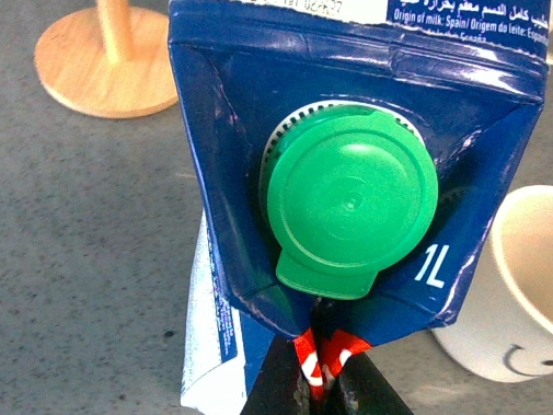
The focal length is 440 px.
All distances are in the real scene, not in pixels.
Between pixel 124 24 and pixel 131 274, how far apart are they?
0.19 metres

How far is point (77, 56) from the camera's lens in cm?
34.8

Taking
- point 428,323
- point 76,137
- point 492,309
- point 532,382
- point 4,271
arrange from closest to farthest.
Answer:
point 428,323 < point 492,309 < point 4,271 < point 532,382 < point 76,137

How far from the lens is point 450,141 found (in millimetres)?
83

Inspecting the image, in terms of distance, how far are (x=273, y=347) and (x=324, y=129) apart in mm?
38

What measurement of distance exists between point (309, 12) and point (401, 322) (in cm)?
5.5

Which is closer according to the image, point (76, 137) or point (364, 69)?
point (364, 69)

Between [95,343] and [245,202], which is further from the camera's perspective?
[95,343]

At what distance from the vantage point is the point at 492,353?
24.0cm

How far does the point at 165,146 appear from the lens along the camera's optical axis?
330 millimetres

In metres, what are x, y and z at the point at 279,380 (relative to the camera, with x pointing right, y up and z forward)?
(0.001, -0.028, 0.071)

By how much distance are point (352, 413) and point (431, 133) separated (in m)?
0.05

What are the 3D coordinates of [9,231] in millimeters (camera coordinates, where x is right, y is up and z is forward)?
(-169, -15, 269)

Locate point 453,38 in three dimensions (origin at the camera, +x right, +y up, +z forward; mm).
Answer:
(31, 29, 77)

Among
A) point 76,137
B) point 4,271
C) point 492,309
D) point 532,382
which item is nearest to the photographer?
point 492,309

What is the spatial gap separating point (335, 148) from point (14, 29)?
41.0 centimetres

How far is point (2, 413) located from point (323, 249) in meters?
0.22

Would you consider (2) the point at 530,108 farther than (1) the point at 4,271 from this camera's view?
No

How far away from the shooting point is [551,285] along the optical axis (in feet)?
0.91

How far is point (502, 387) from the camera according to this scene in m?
0.27

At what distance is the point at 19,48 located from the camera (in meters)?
0.36

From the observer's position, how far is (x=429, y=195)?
75 millimetres

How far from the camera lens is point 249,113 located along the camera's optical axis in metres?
0.08
